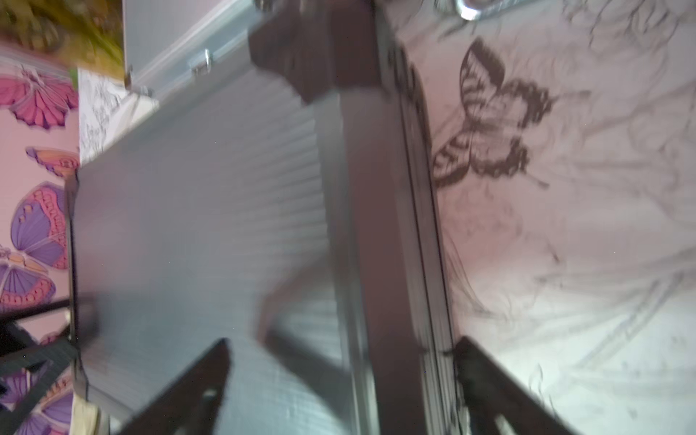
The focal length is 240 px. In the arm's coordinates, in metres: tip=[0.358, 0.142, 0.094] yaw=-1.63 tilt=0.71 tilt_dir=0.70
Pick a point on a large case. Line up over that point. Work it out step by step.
Large case: at (255, 225)
Where the gripper would land: (343, 352)
Error right in the picture ≈ -0.035 m
Error up in the picture ≈ 0.046 m
Picture right, in the arm's axes = (cos(yaw), sin(yaw)) = (cos(-1.63), sin(-1.63)) = (-0.059, -0.998)
Picture up, in the arm's axes = (-sin(yaw), cos(yaw)) = (0.998, -0.059)
Move = error right × picture right + error up × picture up = -0.035 × (-0.059, -0.998) + 0.046 × (0.998, -0.059) = (0.048, 0.032) m
Goal = tip + move = (0.358, 0.142) + (0.048, 0.032) = (0.406, 0.174) m
Length of the move = √(0.048² + 0.032²) = 0.058 m
Lined up before the move (within 0.02 m)? 0.058 ≥ 0.02, so no
